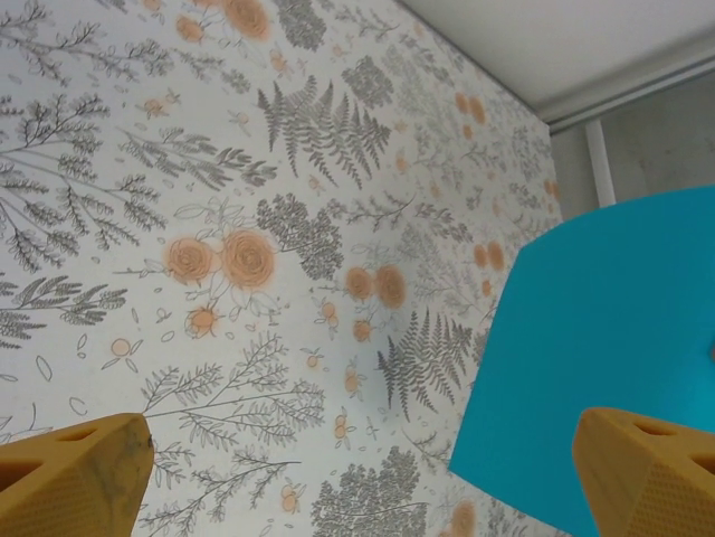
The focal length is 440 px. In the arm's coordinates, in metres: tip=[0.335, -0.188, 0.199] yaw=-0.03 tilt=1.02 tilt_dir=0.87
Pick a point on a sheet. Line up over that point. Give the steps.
Sheet: pixel (609, 358)
Going straight down, the gripper lands at: (102, 414)
Offset right in the picture ≈ 0.192 m
Offset up in the picture ≈ 0.026 m
Picture right, in the arm's axes = (cos(yaw), sin(yaw)) = (cos(-0.03), sin(-0.03)) = (1.000, -0.030)
Picture up, in the arm's axes = (-sin(yaw), cos(yaw)) = (0.030, 1.000)
Move = offset right × picture right + offset up × picture up = 0.192 × (1.000, -0.030) + 0.026 × (0.030, 1.000) = (0.193, 0.020) m
Target = tip + move = (0.335, -0.188) + (0.193, 0.020) = (0.528, -0.168) m
Distance to move = √(0.193² + 0.020²) = 0.194 m
Lined up to begin with (within 0.02 m)? 0.194 ≥ 0.02, so no
